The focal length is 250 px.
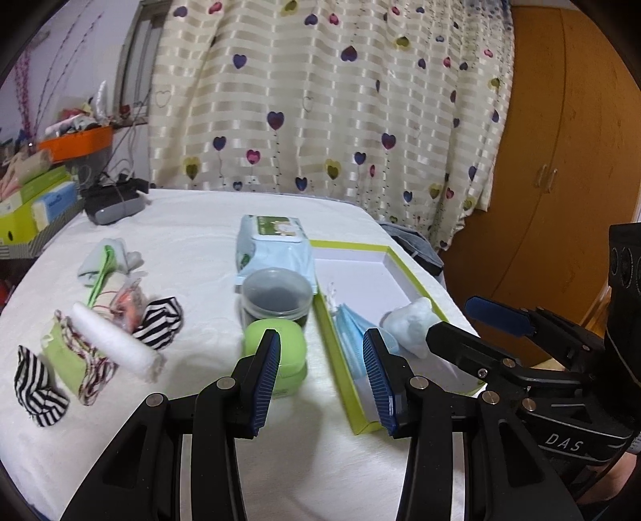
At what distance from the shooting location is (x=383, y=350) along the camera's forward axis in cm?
9.9

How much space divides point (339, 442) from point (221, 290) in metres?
0.23

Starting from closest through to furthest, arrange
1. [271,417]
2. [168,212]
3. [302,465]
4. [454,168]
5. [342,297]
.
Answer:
1. [302,465]
2. [271,417]
3. [342,297]
4. [168,212]
5. [454,168]

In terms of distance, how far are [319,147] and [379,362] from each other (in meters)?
0.80

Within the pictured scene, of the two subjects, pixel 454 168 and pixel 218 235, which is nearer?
pixel 218 235

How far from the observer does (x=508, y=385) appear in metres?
0.07

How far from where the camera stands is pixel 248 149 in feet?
2.26

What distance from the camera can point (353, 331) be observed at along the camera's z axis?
0.24 metres

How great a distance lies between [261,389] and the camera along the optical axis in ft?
0.27

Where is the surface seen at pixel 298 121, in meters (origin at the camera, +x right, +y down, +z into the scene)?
(-0.067, -0.457, 0.649)

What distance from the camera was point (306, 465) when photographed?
15.0 centimetres

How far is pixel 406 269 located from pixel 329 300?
15.4 centimetres

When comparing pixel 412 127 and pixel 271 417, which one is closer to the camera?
pixel 271 417

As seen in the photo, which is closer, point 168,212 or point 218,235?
point 218,235

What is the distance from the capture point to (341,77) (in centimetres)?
61.3

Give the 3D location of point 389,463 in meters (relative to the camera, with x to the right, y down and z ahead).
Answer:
(0.059, 0.162, 0.157)

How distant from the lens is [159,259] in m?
0.32

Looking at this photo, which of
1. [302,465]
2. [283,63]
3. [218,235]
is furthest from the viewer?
[283,63]

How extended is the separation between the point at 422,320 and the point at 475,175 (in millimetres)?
908

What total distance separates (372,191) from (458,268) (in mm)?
561

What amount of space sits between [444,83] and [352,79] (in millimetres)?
379

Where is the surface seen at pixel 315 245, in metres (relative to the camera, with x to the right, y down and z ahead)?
(-0.008, -0.042, 0.383)

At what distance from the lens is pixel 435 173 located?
2.956ft
